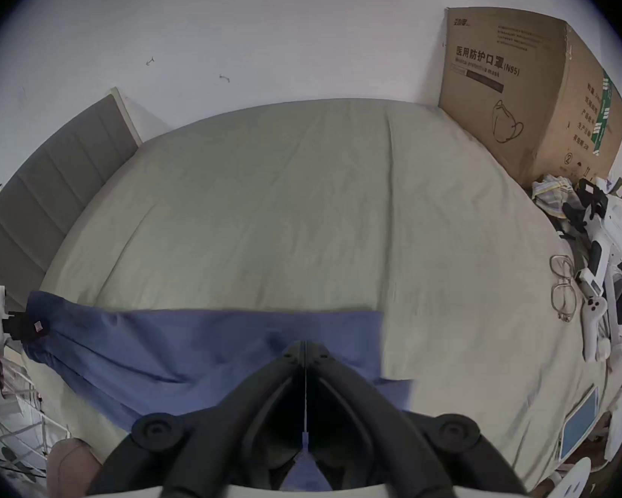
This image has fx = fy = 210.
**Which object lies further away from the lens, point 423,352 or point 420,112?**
point 420,112

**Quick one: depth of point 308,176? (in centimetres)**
38.7

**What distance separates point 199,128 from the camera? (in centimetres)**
70.6

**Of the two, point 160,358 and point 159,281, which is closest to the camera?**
point 160,358

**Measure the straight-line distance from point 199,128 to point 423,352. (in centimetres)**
97.4

